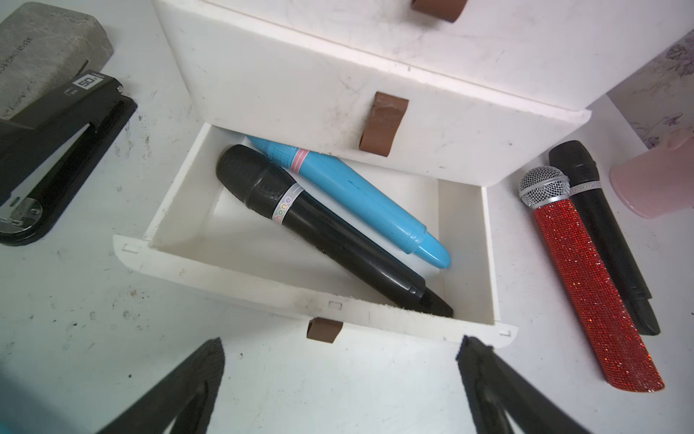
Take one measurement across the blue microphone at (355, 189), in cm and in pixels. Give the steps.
Real span ≈ 3.2 cm
Edge pixels: (343, 207), (364, 178)
Apparent span = √((364 - 343)² + (207 - 178)²) = 36 px
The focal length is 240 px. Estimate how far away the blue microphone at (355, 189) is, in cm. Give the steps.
Depth = focal length × real span / apparent span = 240 × 3.2 / 36 = 21.3 cm
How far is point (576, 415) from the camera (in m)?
0.236
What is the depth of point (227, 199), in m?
0.239
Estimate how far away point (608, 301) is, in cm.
25.6
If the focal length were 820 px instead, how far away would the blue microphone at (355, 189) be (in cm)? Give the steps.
Depth = focal length × real span / apparent span = 820 × 3.2 / 36 = 72.9 cm
